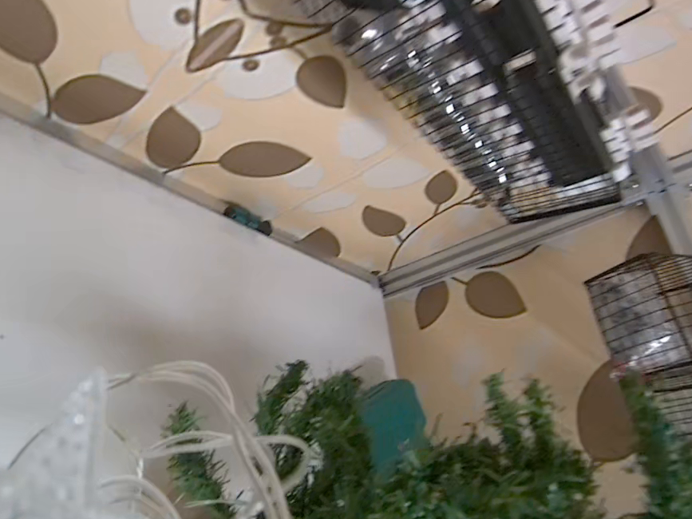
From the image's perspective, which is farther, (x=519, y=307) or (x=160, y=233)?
(x=519, y=307)

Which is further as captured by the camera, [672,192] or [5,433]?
[672,192]

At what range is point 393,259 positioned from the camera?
3.291ft

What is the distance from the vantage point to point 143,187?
1.939 ft

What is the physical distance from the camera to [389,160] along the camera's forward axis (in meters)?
0.734

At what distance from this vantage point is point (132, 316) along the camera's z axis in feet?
1.709

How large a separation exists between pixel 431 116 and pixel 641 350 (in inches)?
16.48

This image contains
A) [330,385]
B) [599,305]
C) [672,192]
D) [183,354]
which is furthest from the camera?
[672,192]

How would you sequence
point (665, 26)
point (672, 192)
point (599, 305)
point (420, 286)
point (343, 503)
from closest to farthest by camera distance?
point (343, 503), point (665, 26), point (599, 305), point (672, 192), point (420, 286)

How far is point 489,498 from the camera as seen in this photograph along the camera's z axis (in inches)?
12.04

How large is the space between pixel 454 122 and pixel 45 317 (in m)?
0.371

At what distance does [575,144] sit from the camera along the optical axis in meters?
0.447

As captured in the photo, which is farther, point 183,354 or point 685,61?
point 685,61

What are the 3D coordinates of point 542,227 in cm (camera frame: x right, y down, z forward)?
(28.0, -4.5, 92.2)

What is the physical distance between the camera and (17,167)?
45.8 cm

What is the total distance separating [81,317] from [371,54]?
34.1cm

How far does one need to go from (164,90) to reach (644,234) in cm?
68.6

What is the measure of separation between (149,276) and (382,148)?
33.0 cm

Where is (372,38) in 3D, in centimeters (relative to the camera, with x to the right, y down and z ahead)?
(1.1, -11.7, 31.8)

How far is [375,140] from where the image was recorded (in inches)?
27.05

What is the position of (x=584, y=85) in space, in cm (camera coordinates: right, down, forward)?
(14.3, -10.3, 39.3)

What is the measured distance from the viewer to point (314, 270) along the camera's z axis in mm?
847

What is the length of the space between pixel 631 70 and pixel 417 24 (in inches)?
16.10
